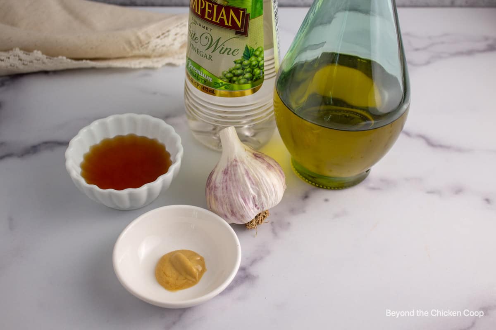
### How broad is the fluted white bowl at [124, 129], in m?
Side to side, the width of the fluted white bowl at [124, 129] is about 0.086 m.

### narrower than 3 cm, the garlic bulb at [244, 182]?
no

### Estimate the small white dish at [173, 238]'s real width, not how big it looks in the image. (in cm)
From the image, the width of the small white dish at [173, 238] is estimated at 8.6 cm.

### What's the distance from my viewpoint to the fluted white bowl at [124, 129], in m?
The z-distance from the camera to the fluted white bowl at [124, 129] is 0.578 m.

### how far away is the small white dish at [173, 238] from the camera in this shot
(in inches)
The small white dish at [173, 238] sits 20.5 in from the camera.

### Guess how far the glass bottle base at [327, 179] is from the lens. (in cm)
The distance between the lens and the glass bottle base at [327, 179] is 56.6 cm.

